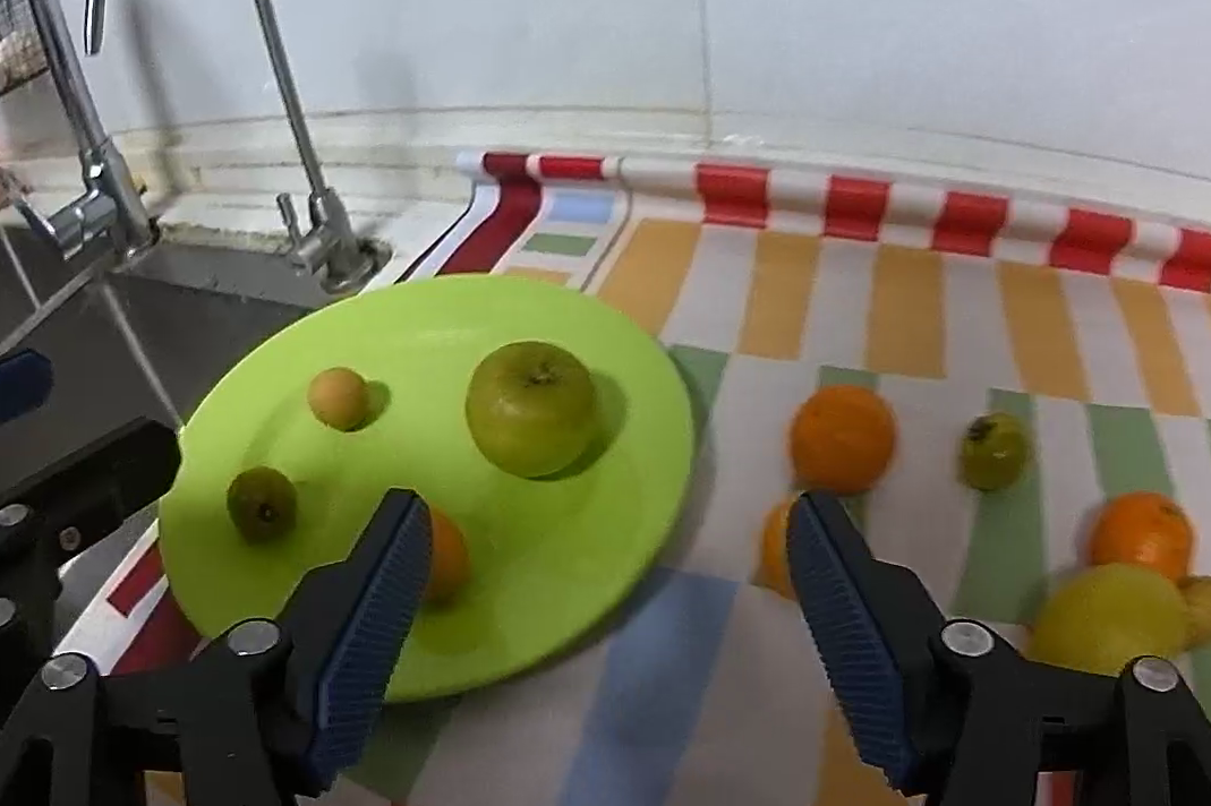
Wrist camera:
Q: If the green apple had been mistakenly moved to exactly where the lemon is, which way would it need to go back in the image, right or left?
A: left
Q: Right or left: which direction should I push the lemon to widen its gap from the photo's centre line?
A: right
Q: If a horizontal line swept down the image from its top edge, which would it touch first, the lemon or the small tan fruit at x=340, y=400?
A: the small tan fruit
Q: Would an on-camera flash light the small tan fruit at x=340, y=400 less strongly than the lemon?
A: yes
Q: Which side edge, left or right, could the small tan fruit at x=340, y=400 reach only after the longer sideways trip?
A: right
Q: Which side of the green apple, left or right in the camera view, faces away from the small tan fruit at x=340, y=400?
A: right
